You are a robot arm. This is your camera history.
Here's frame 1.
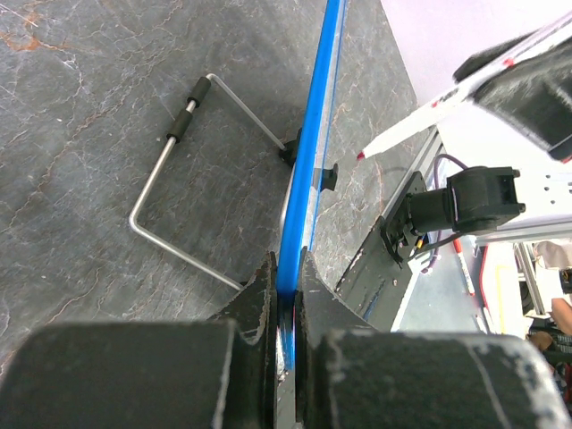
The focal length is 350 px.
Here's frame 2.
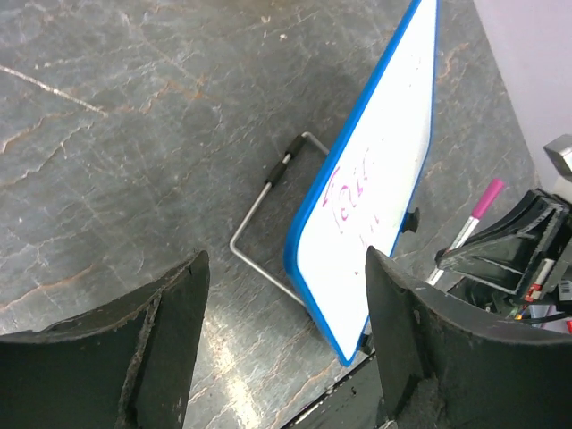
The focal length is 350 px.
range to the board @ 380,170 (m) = 0.26
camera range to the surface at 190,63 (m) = 0.31
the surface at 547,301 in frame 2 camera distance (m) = 0.45
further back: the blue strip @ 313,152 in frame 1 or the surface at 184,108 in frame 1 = surface at 184,108 in frame 1
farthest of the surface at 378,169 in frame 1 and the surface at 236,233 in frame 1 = surface at 378,169 in frame 1
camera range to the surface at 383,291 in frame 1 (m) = 0.46
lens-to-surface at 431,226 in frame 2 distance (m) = 0.46
